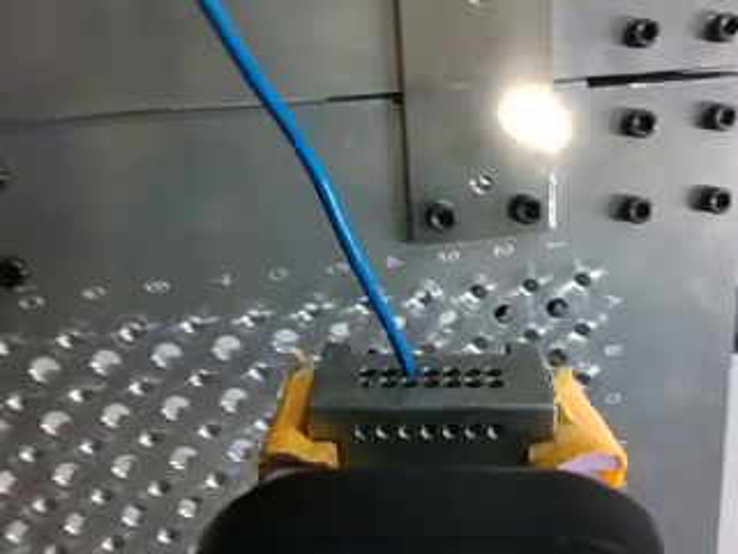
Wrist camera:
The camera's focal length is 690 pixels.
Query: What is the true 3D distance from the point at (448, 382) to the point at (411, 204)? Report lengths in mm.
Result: About 122 millimetres apart.
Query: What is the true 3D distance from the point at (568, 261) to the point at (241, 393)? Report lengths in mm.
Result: About 128 millimetres apart.
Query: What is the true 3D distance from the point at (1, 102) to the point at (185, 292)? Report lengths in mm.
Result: About 78 millimetres apart.
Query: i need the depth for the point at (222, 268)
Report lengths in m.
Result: 0.240 metres from the camera.
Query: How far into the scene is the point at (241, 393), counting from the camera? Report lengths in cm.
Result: It's roughly 25.1 centimetres from the lens.
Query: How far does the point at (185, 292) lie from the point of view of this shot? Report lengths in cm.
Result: Looks like 24.0 centimetres.
